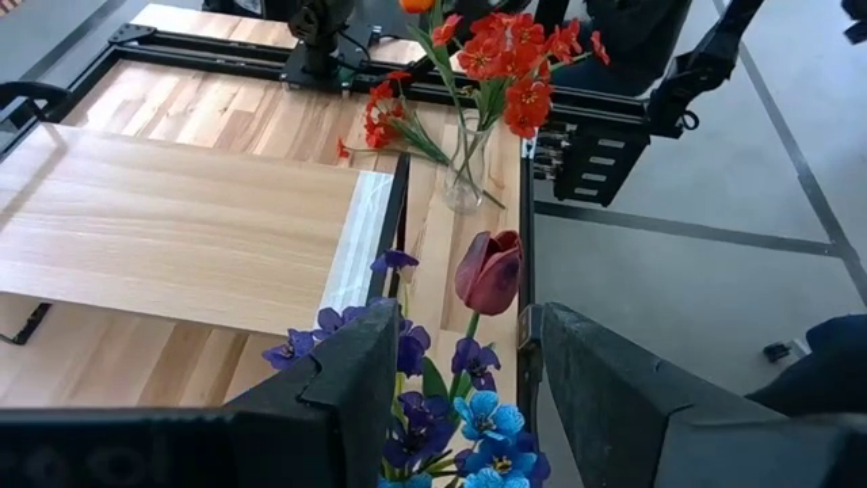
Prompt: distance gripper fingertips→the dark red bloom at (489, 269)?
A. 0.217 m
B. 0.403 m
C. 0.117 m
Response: C

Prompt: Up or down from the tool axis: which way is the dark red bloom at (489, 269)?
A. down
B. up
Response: A

